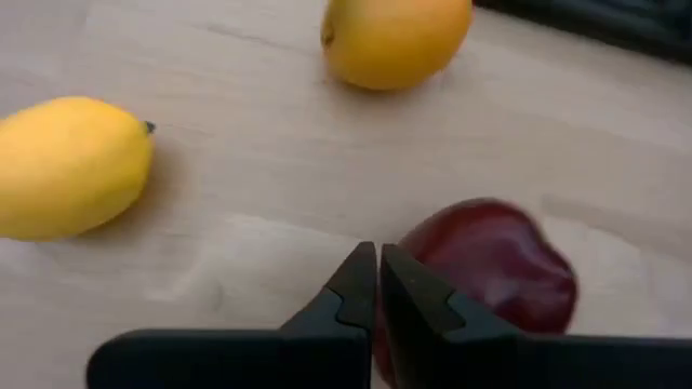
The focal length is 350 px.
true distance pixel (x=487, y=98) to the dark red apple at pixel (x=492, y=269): 0.120 m
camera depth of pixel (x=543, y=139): 0.209 m
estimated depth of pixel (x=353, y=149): 0.191 m
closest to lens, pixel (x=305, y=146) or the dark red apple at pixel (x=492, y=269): the dark red apple at pixel (x=492, y=269)
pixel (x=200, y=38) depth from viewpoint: 0.191 m
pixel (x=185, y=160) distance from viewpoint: 0.176 m
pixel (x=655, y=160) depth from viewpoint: 0.218 m
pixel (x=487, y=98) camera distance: 0.210 m
